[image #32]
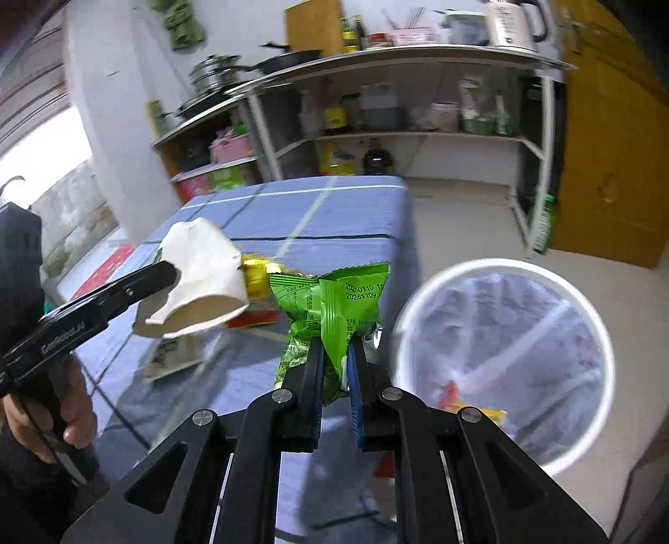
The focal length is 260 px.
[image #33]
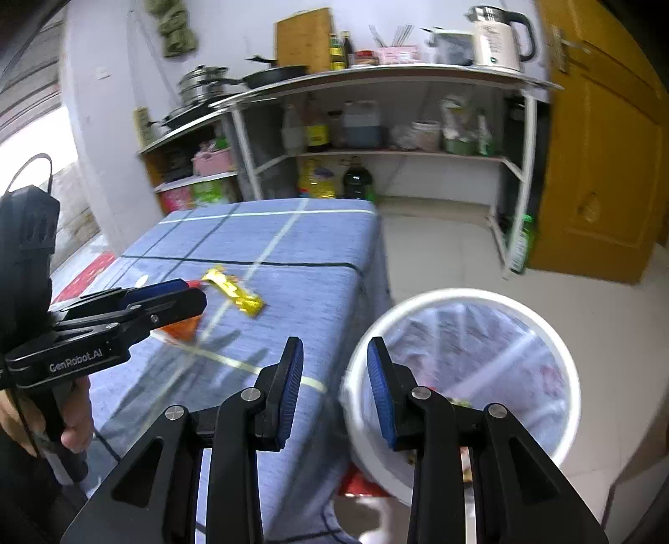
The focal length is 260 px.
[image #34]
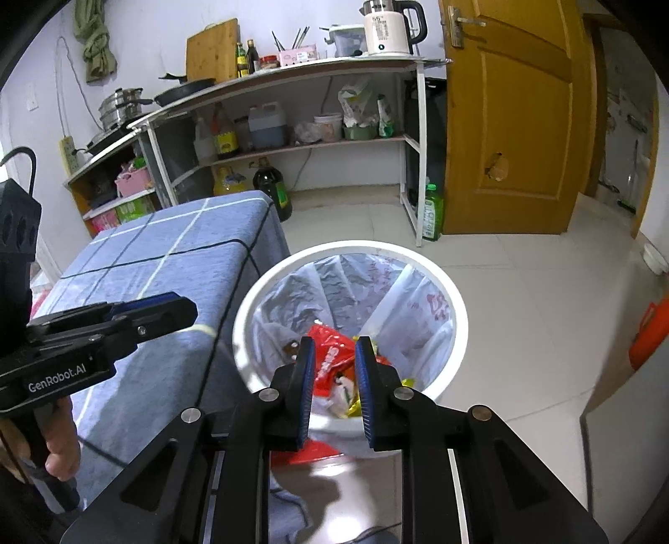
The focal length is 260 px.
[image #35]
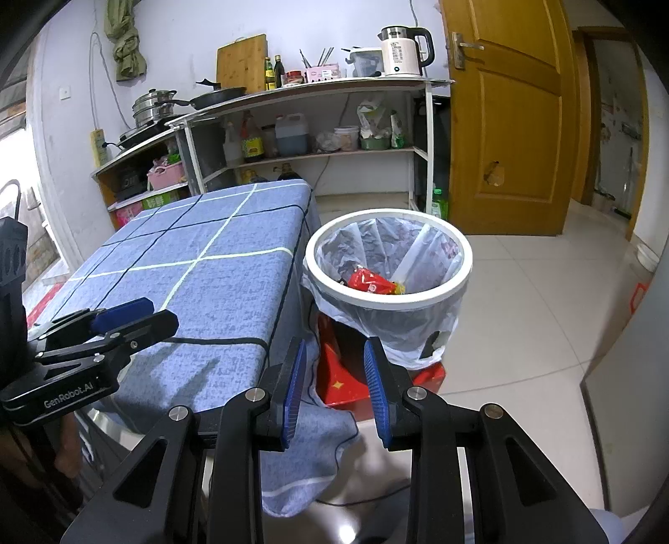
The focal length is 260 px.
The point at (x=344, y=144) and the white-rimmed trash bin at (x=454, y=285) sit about 1.073 m from each other.
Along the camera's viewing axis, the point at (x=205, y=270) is 0.318 m out.
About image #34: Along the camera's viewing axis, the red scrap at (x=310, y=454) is 0.371 m out.
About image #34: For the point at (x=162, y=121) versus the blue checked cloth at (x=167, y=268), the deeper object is the point at (x=162, y=121).
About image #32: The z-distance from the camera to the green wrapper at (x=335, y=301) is 0.121 m.
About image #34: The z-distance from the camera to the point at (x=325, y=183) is 1.290 m.
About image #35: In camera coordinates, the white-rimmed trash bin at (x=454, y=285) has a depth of 0.279 m.
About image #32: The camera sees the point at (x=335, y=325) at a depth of 0.115 m.
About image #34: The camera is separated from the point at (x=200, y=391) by 0.193 m.
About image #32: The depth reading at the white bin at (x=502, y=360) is 0.283 m.
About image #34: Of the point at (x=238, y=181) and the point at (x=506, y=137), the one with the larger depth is the point at (x=238, y=181).
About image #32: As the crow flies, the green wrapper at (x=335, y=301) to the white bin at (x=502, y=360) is 0.298 m.
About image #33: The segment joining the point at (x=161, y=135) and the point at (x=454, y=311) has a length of 1.573 m.
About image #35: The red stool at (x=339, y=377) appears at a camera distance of 0.493 m.
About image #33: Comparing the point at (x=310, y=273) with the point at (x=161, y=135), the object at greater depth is the point at (x=161, y=135).
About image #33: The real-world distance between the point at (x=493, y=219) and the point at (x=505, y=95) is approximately 0.611 m.
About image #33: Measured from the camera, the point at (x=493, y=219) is 1.043 m away.
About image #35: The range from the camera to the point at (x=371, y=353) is 0.107 m.
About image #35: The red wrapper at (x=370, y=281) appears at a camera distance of 0.422 m.
